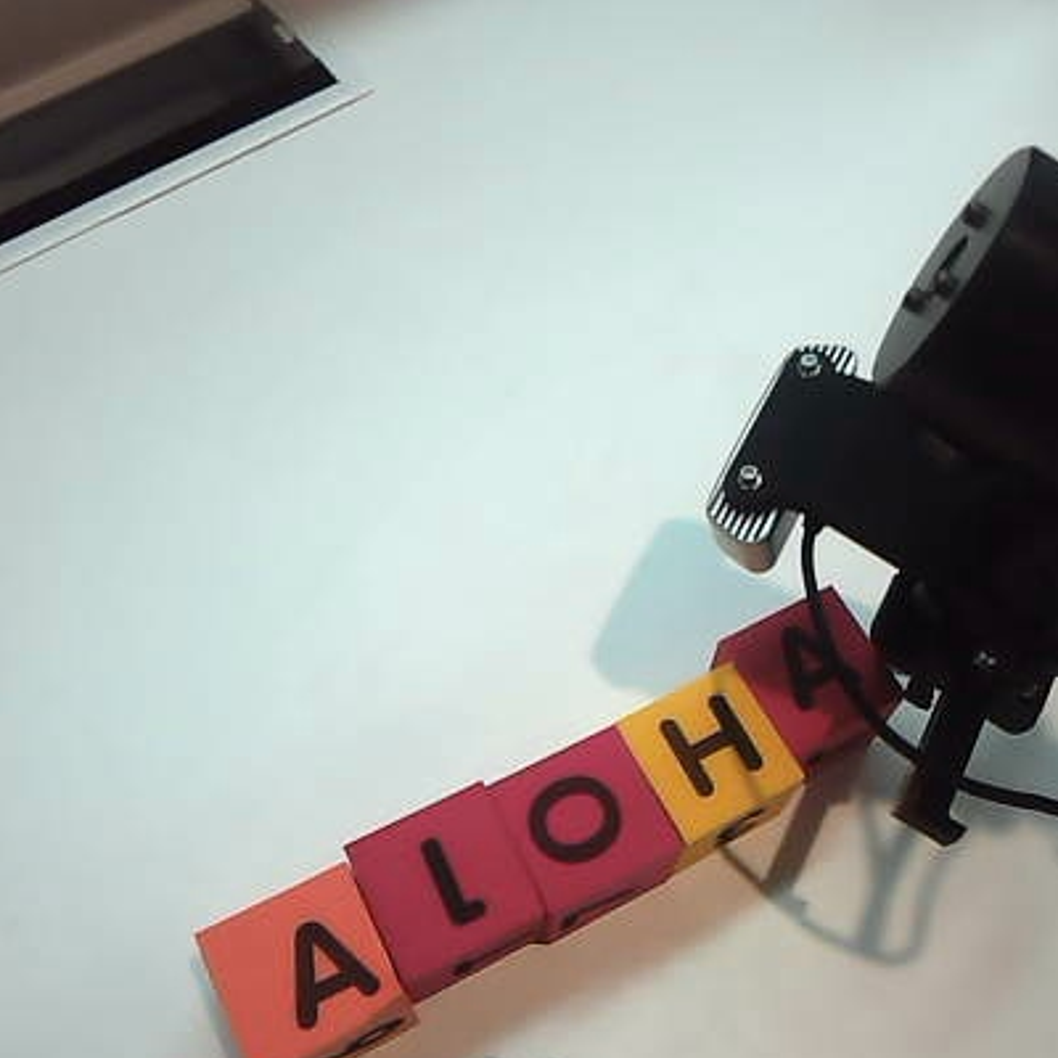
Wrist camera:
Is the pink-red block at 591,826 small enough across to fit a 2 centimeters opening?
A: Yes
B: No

B

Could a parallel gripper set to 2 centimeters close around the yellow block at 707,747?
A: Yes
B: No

B

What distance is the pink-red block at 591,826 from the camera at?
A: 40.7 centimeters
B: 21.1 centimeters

A

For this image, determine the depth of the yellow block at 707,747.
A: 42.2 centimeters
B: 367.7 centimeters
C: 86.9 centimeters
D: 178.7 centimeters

A

